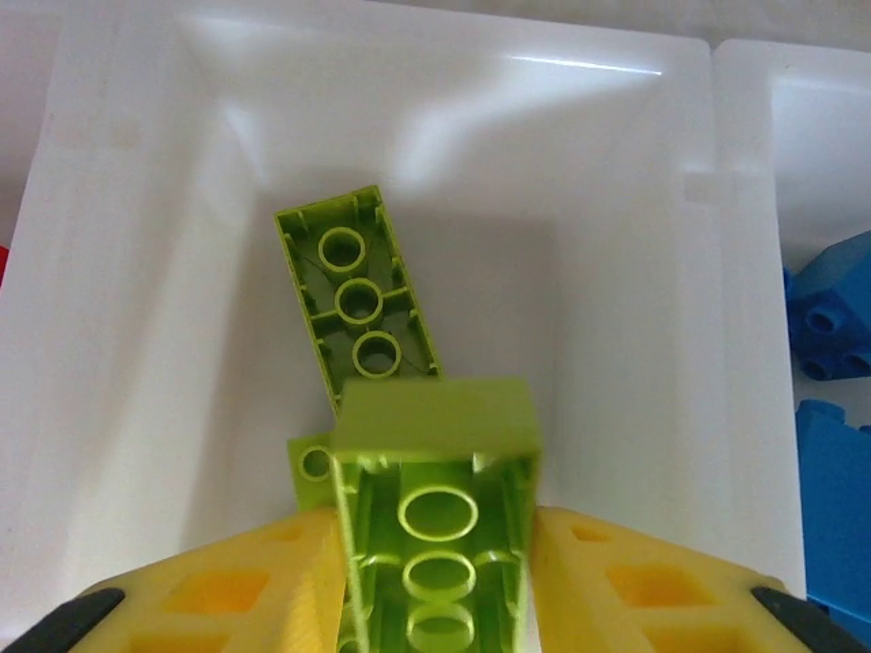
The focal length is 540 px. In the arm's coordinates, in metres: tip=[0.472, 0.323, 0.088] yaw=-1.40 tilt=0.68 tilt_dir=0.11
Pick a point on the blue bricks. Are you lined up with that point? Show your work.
Blue bricks: at (833, 327)
Spot straight below the gripper: (439, 534)
Gap right in the picture ≈ 0.121 m
Gap up in the picture ≈ 0.050 m
Picture right, in the arm's axes = (cos(yaw), sin(yaw)) = (cos(-1.40), sin(-1.40)) = (0.170, -0.985)
Picture up, in the arm's axes = (-sin(yaw), cos(yaw)) = (0.985, 0.170)
Move = gap right · picture right + gap up · picture up = 0.121 · (0.170, -0.985) + 0.050 · (0.985, 0.170) = (0.070, -0.111) m
Target = tip + move = (0.472, 0.323) + (0.070, -0.111) = (0.542, 0.212) m
Distance to move = √(0.070² + (-0.111)²) = 0.131 m
Lined up (within 0.02 m)? 0.131 ≥ 0.02, so no
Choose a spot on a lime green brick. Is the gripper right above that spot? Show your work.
Lime green brick: at (436, 442)
Spot straight below the gripper: (439, 534)
Gap right in the picture ≈ -0.001 m
Gap up in the picture ≈ 0.014 m
Picture right, in the arm's axes = (cos(yaw), sin(yaw)) = (cos(-1.40), sin(-1.40)) = (0.170, -0.985)
Picture up, in the arm's axes = (-sin(yaw), cos(yaw)) = (0.985, 0.170)
Move = gap right · picture right + gap up · picture up = -0.001 · (0.170, -0.985) + 0.014 · (0.985, 0.170) = (0.014, 0.003) m
Target = tip + move = (0.472, 0.323) + (0.014, 0.003) = (0.486, 0.326) m
Distance to move = √(0.014² + 0.003²) = 0.014 m
Lined up (within 0.02 m)? 0.014 < 0.02, so yes
